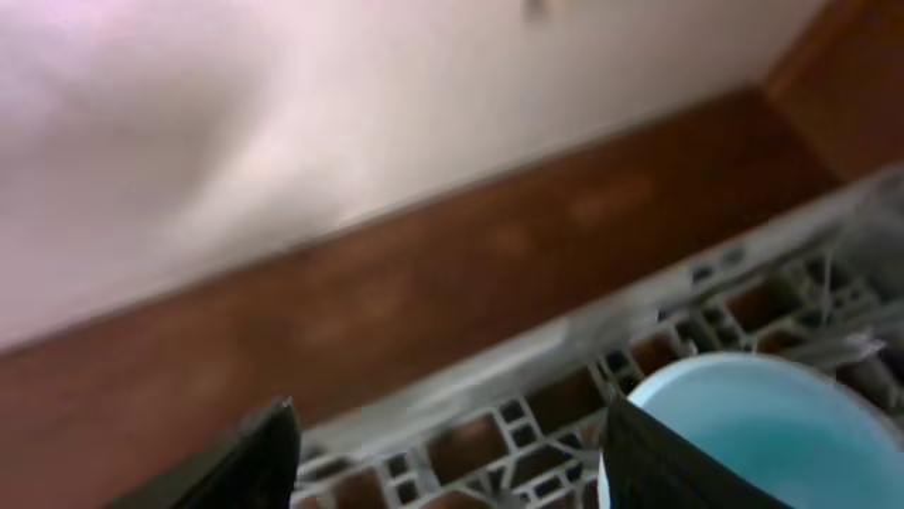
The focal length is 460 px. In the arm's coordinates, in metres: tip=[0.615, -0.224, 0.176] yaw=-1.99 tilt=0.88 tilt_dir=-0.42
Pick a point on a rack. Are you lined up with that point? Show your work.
Rack: at (537, 423)
Where the gripper would land if it went straight down: (445, 454)
Gap right in the picture ≈ 0.050 m
Gap up in the picture ≈ 0.016 m
Picture right, in the arm's axes = (cos(yaw), sin(yaw)) = (cos(-1.99), sin(-1.99)) = (-0.407, -0.913)
Picture up, in the arm's axes = (-sin(yaw), cos(yaw)) = (0.913, -0.407)
Move = gap right × picture right + gap up × picture up = 0.050 × (-0.407, -0.913) + 0.016 × (0.913, -0.407) = (-0.006, -0.052) m
Target = tip + move = (0.615, -0.224) + (-0.006, -0.052) = (0.609, -0.276) m
Length of the move = √((-0.006)² + (-0.052)²) = 0.052 m
Lined up (within 0.02 m)? 0.052 ≥ 0.02, so no
